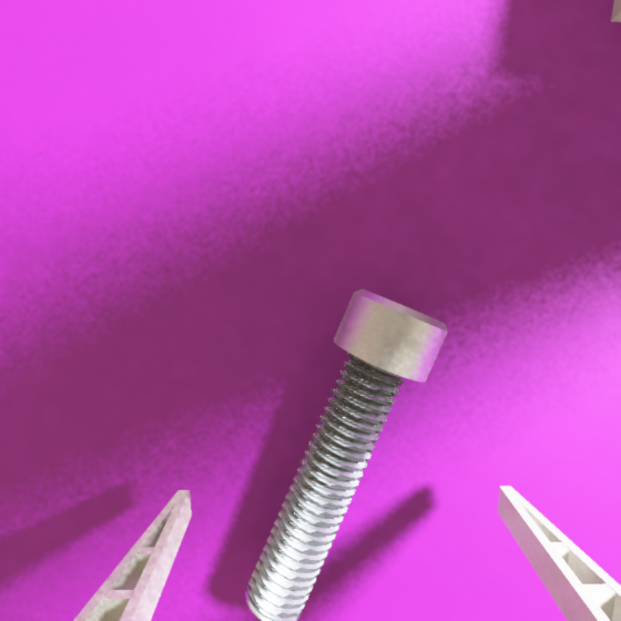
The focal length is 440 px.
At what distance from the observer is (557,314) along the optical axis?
0.15 meters

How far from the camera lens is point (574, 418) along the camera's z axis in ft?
0.49

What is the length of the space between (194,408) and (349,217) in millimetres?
89

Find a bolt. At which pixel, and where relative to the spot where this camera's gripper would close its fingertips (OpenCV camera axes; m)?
[342, 446], offset (-0.001, -0.016, 0.001)

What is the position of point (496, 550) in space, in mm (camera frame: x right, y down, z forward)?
(64, 83, 153)

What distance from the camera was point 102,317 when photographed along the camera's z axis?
16.6 cm

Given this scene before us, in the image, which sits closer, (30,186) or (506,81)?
(506,81)

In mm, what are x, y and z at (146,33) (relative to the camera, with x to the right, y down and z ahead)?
(-59, -100, 160)

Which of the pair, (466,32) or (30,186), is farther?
(30,186)

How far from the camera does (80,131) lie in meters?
0.16

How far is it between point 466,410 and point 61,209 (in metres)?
0.16

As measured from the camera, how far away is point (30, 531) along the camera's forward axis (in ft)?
0.57

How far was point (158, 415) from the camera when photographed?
0.542 feet

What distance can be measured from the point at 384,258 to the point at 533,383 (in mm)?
65

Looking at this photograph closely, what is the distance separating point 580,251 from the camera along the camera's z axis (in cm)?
14.6

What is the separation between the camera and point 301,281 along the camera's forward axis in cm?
15.7

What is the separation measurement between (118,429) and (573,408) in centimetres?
16.2
